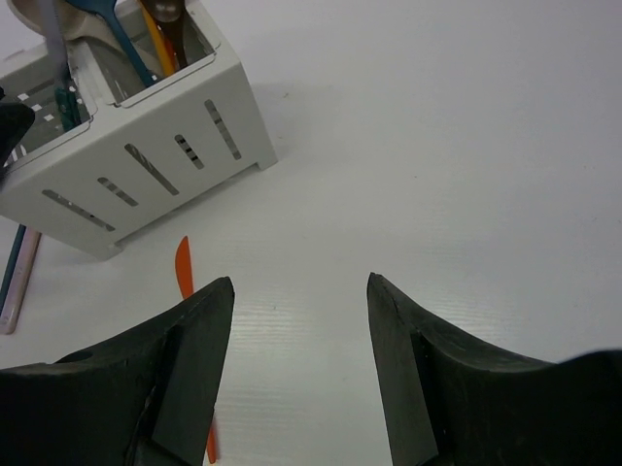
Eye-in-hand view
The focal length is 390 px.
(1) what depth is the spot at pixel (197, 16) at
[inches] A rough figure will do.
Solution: That's 10 in.
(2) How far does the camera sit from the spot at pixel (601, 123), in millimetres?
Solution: Somewhere near 351 mm.
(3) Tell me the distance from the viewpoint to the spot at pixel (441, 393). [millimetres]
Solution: Depth: 65 mm.
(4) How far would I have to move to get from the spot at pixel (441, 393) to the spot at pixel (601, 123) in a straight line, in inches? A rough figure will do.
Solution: About 16 in apart.
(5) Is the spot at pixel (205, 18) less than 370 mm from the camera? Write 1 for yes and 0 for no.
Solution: 1
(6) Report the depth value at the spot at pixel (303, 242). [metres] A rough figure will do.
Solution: About 0.34 m from the camera.
